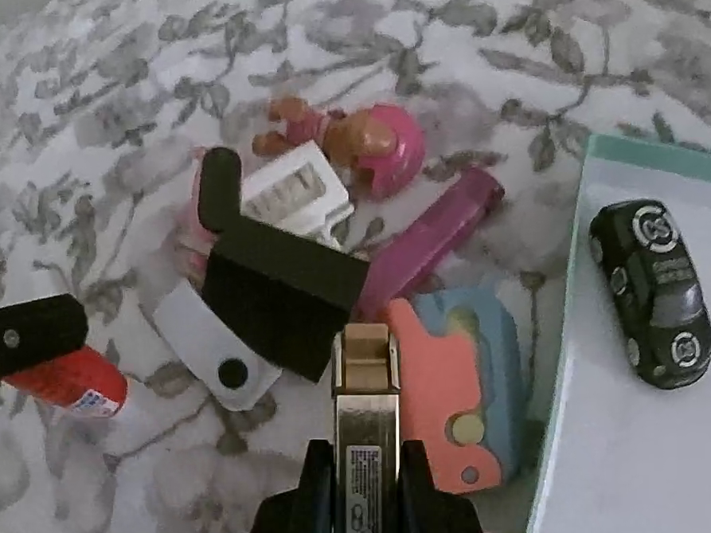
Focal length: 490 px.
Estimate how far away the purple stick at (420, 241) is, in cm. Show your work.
True size ≈ 2.0 cm
Edges: (407, 227), (440, 262)
Apparent size = √((440 - 407)² + (262 - 227)²) = 48 px
Distance from the camera = focal length × true size / apparent size = 490 × 2.0 / 48 = 20.4 cm
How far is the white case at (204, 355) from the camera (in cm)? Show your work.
True size ≈ 1.9 cm
Edges: (190, 371), (230, 329)
Apparent size = √((230 - 190)² + (371 - 329)²) = 58 px
Distance from the camera = focal length × true size / apparent size = 490 × 1.9 / 58 = 16.1 cm
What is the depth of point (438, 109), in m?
0.223
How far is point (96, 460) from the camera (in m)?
0.192
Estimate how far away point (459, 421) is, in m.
0.151
